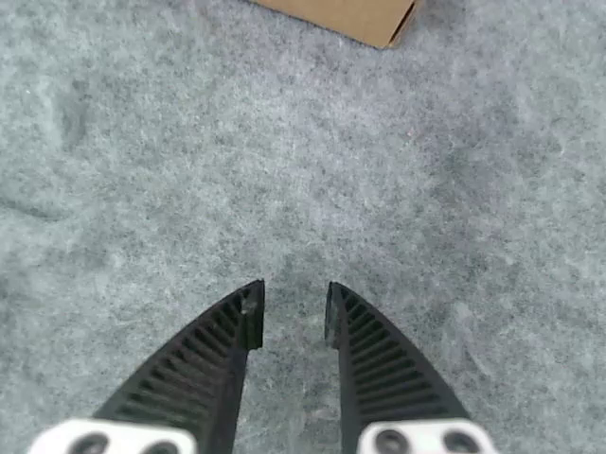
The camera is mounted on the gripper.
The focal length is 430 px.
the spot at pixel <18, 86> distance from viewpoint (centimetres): 14
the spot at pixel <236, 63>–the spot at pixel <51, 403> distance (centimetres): 13
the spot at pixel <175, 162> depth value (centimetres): 14
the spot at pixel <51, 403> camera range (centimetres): 13
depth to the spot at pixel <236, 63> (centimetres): 15
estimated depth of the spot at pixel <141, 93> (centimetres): 15
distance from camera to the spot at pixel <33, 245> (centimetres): 13
